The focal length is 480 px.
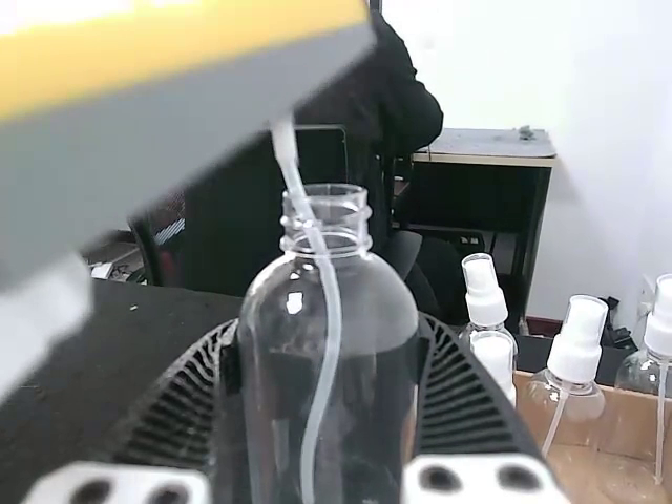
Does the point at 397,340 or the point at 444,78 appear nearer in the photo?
the point at 397,340

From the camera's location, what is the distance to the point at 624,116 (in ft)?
4.578

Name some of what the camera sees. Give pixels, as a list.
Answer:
- clear bottle (327, 379)

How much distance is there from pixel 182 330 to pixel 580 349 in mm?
340

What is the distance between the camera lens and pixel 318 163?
66.4cm

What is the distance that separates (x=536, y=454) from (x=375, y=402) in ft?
0.134

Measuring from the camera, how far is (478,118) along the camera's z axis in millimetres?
1723

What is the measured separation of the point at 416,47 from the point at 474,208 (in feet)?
2.027

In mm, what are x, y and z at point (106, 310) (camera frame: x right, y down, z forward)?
(-230, 64, 493)

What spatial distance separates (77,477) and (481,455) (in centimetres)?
6.5

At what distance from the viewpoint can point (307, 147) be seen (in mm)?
655

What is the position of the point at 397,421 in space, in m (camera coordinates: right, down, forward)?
(0.017, 0.043, 0.118)

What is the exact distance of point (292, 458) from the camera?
11.8cm

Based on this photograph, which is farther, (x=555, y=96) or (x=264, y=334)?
(x=555, y=96)

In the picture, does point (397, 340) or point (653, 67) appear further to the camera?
point (653, 67)

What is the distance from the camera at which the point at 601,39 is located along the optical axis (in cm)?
137.9

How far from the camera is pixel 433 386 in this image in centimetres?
10.0

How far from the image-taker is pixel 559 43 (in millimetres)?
1472
